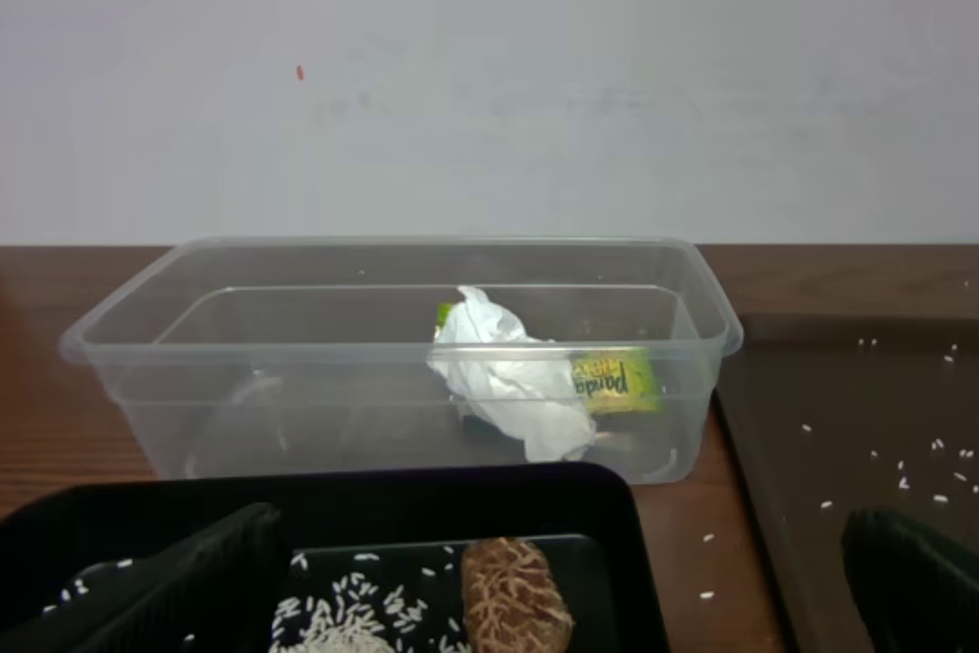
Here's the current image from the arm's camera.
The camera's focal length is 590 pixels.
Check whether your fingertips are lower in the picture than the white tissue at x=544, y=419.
yes
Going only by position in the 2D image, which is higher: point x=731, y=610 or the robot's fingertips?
the robot's fingertips
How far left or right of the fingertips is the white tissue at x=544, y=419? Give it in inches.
0.5 left
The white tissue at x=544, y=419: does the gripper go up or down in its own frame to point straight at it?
down
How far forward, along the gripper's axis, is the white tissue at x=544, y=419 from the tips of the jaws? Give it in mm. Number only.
170
